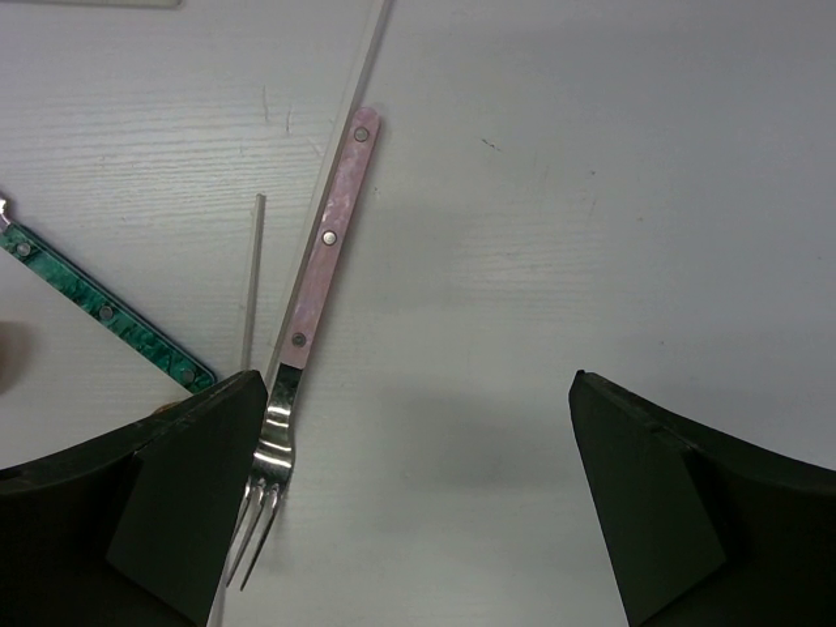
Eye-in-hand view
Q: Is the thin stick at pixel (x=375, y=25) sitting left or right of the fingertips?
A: left
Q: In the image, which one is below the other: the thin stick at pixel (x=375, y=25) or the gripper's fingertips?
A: the gripper's fingertips
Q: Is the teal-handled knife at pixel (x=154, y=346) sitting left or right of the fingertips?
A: left
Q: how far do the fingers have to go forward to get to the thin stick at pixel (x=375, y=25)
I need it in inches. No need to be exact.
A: 6 in
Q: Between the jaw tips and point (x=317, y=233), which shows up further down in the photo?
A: the jaw tips
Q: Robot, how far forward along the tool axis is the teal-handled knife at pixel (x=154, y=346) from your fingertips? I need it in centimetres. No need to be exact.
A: 6 cm
